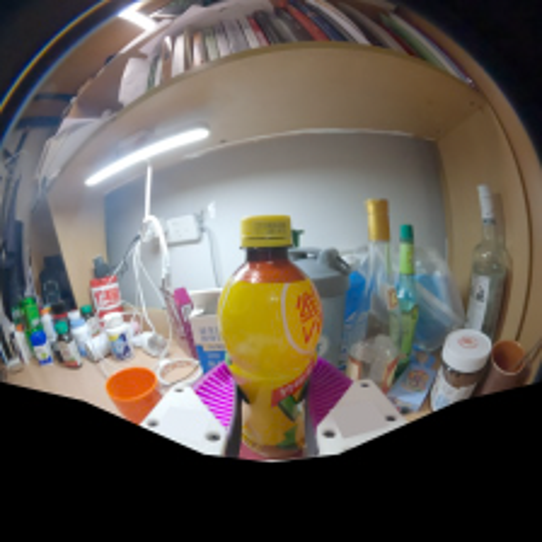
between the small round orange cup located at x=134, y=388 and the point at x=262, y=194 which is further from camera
the point at x=262, y=194
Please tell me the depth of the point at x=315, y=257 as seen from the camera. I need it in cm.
roughly 25.0 centimeters
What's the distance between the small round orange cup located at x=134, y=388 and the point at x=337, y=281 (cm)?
roughly 30.5 centimeters
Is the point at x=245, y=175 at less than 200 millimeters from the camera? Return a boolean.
false
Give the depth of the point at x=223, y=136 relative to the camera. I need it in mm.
roughly 356 millimeters
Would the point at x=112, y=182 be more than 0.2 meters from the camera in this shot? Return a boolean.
true
